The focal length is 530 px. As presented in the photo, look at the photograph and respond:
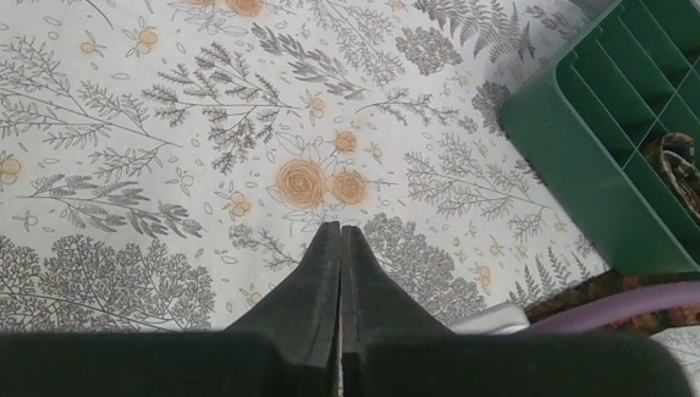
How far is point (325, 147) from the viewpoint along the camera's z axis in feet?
1.379

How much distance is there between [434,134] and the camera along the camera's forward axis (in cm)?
47.3

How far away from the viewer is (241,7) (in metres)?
0.421

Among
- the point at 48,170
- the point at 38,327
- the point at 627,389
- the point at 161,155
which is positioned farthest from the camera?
the point at 161,155

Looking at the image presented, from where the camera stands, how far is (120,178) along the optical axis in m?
0.346

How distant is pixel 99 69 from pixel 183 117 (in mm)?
65

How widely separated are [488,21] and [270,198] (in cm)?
32.3

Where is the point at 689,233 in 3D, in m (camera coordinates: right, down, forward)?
(0.323, 0.034, 0.496)

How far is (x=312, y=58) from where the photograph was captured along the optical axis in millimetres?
438

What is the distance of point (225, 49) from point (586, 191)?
343mm

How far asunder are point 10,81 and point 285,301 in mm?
331

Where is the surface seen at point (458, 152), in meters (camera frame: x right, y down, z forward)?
(0.100, -0.043, 0.480)

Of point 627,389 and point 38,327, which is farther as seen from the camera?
point 38,327

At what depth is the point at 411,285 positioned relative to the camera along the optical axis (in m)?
0.420

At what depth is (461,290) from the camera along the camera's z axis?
0.441 metres

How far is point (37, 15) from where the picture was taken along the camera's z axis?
0.350m

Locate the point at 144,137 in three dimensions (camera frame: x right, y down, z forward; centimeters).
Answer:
(-14.1, -4.2, 36.0)

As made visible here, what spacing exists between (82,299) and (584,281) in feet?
1.402

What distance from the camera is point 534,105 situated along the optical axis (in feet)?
1.521

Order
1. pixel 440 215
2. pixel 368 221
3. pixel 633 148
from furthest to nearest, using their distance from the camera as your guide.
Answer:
pixel 633 148, pixel 440 215, pixel 368 221

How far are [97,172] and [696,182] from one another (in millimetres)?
540

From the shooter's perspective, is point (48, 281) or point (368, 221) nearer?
point (48, 281)

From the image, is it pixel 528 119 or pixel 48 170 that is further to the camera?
pixel 528 119
